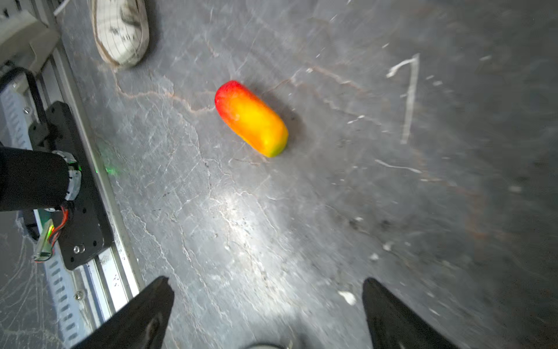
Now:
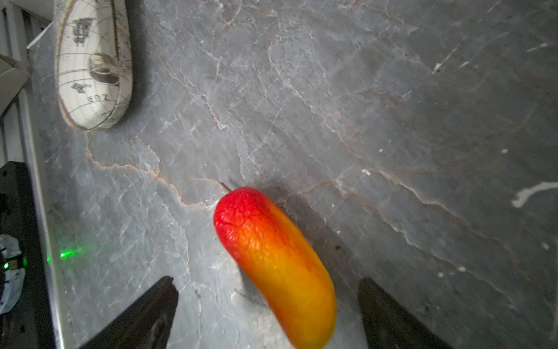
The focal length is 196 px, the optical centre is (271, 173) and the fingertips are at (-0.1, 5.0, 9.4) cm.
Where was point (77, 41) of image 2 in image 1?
out of view
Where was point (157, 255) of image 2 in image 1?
[177, 147]
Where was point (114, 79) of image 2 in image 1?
[138, 25]
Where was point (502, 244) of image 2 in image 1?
[382, 98]
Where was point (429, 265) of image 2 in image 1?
[344, 118]
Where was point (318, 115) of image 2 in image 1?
[280, 38]
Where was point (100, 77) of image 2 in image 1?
[128, 22]
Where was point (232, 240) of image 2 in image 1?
[226, 107]
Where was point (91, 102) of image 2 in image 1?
[124, 40]
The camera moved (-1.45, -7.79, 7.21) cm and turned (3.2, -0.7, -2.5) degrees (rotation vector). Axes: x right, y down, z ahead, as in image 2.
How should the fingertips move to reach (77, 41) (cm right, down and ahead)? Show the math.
Same point in image 1: out of view, so can't triangulate
Estimated depth ≈ 15.5 cm
Right of the camera ≈ -15.4 cm
Down from the camera ≈ -9.8 cm
Offset = (right, down, depth) - fingertips = (-15.4, -9.8, 15.5) - (-0.1, 5.0, 9.4) = (-15.3, -14.8, 6.1) cm
Would closing now pinch that exact spot? no
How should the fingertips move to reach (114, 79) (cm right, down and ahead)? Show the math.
Same point in image 1: (138, 25)
Lens distortion: small, but non-square pixels can throw off triangulation
Estimated depth ≈ 15.7 cm
Right of the camera ≈ -12.6 cm
Down from the camera ≈ -7.0 cm
Offset = (right, down, depth) - fingertips = (-12.6, -7.0, 15.7) - (-0.1, 5.0, 9.4) = (-12.5, -12.0, 6.3) cm
Would closing now pinch that exact spot? no
